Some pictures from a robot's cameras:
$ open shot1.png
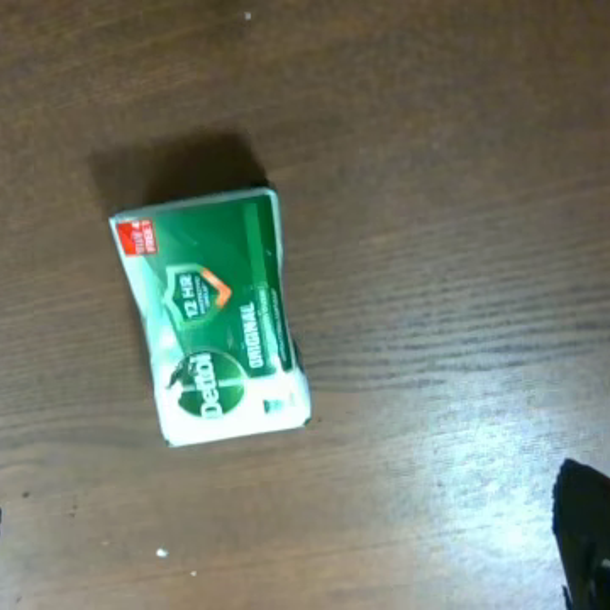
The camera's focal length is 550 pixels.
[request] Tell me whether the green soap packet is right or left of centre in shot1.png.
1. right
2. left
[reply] 2
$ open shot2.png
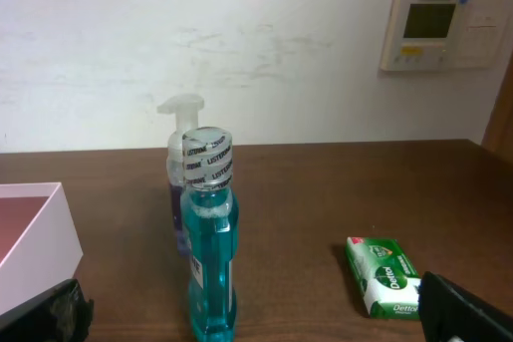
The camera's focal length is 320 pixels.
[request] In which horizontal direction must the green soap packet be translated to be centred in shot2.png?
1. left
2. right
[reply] 1
